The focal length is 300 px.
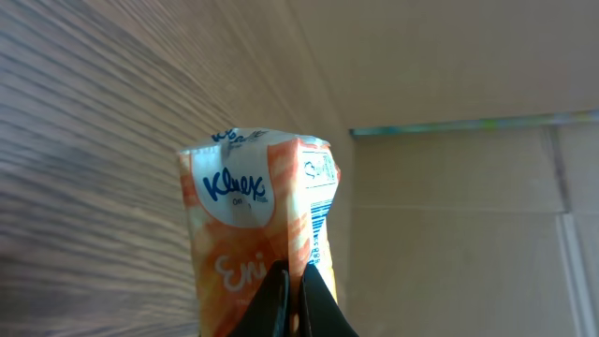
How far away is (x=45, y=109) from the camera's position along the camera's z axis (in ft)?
0.515

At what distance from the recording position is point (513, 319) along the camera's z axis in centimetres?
58.4

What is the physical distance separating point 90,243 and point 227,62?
0.209m

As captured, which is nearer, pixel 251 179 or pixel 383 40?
pixel 251 179

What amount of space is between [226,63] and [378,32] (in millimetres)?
317

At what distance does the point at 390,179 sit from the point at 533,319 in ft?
1.275

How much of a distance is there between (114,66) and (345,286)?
650 mm

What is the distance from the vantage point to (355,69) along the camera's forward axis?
59.9cm

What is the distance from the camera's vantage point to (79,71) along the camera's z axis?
173 mm

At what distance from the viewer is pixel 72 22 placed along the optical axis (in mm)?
171

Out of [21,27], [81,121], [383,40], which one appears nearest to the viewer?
[21,27]

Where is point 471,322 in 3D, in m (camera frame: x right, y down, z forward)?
(0.351, 0.312, 0.605)

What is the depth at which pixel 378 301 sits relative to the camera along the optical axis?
0.677 metres

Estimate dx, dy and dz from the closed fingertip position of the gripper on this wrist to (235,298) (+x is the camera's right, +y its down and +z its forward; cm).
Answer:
(-2.1, 1.1, 1.1)

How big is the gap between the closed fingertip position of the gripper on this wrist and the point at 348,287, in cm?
66.9

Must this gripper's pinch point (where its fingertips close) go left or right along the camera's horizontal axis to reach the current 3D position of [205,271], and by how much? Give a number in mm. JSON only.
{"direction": "left", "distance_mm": 32}

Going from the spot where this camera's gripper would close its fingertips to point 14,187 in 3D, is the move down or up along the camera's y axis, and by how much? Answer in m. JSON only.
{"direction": "up", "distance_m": 0.025}

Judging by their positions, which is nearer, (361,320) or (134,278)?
(134,278)

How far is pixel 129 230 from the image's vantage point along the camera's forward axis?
0.652ft

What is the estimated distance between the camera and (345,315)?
68.5cm

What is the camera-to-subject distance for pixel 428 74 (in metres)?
0.598

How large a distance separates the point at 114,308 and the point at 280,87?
32.1 cm

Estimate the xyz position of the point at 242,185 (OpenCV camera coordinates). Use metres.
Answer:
(-0.018, 0.006, 0.099)

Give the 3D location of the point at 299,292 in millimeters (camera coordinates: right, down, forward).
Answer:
(1, 33, 81)

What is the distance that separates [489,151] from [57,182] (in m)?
0.813

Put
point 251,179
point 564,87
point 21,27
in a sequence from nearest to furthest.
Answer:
1. point 251,179
2. point 21,27
3. point 564,87

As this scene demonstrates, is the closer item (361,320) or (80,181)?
(80,181)
